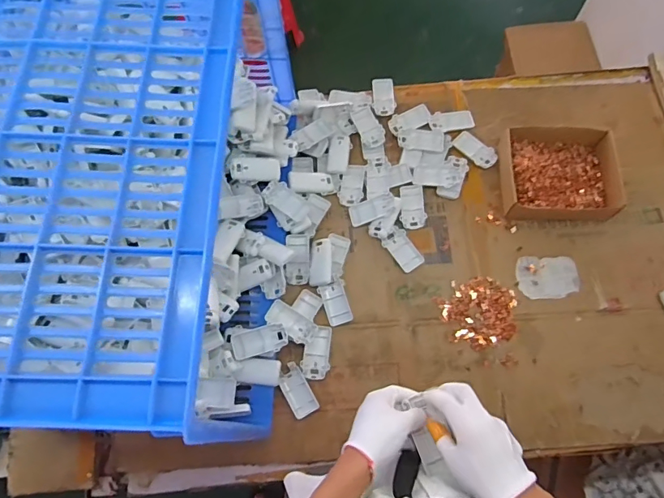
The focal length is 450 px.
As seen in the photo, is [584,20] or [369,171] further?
[584,20]

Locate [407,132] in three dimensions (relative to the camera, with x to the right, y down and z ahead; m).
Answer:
(0.156, -0.239, 0.940)

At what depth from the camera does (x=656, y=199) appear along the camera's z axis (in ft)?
2.803

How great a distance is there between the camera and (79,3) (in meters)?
0.509

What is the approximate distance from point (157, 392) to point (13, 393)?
0.120m

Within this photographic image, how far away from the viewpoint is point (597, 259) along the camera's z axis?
0.841m

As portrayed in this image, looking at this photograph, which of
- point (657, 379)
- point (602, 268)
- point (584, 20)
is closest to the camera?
point (657, 379)

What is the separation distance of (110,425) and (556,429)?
68.4cm

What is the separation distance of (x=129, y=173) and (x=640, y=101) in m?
1.001

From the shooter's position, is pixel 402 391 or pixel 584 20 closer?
pixel 402 391

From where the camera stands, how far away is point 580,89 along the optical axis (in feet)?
3.121

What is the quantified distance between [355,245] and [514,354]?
1.143 feet

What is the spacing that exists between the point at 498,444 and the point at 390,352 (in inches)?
13.30

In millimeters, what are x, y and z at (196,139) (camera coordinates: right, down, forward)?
(-133, -108, 454)

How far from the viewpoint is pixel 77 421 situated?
370 mm

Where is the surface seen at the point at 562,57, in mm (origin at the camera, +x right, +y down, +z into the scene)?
(724, -598, 1422)

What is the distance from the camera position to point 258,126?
82.3 centimetres

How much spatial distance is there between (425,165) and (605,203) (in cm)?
34.1

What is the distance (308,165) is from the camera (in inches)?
36.65

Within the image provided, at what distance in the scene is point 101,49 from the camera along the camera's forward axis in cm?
49.1

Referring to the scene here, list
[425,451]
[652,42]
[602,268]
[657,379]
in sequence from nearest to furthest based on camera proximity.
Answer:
[425,451] < [657,379] < [602,268] < [652,42]

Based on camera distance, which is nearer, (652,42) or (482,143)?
(482,143)

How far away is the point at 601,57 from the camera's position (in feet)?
4.671
